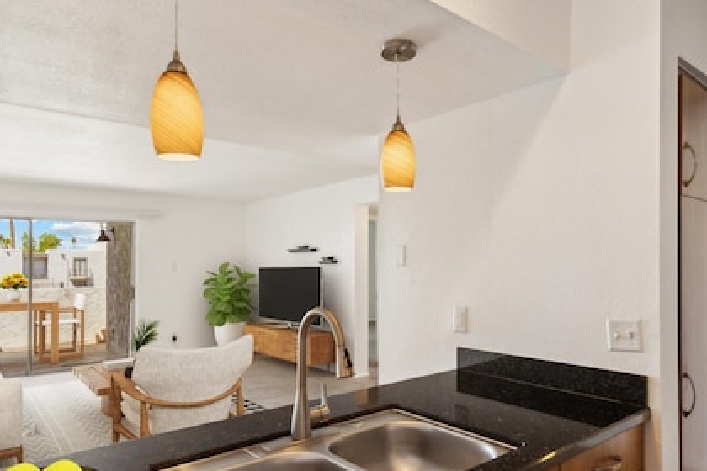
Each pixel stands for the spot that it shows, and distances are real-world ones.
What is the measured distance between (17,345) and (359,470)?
7082mm

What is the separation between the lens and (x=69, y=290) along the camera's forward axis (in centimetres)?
707

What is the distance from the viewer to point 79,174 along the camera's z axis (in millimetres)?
5753

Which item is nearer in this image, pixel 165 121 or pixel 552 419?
pixel 165 121

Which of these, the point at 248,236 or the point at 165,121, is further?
the point at 248,236

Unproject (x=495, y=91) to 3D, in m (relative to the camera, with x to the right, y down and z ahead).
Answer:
(0.59, -0.59, 2.03)

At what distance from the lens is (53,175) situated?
5902 mm

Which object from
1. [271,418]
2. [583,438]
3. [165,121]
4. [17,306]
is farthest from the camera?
[17,306]

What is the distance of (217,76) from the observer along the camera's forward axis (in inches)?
77.6

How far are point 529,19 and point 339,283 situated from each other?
4925 millimetres

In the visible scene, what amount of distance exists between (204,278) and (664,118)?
23.5 ft

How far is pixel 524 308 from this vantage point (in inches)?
75.5

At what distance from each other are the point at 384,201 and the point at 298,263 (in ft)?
14.7

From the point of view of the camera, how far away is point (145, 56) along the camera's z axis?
178 cm

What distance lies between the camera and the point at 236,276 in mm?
7802

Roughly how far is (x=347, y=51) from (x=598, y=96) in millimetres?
897

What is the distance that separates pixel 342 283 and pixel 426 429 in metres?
4.72

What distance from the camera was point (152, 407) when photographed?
318 centimetres

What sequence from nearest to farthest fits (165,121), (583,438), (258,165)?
(165,121) < (583,438) < (258,165)

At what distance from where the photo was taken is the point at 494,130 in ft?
6.86

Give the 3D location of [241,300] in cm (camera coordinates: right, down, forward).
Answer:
(-166, 99, 749)

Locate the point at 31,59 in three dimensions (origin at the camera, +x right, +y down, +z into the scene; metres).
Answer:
(-1.11, -0.60, 1.80)
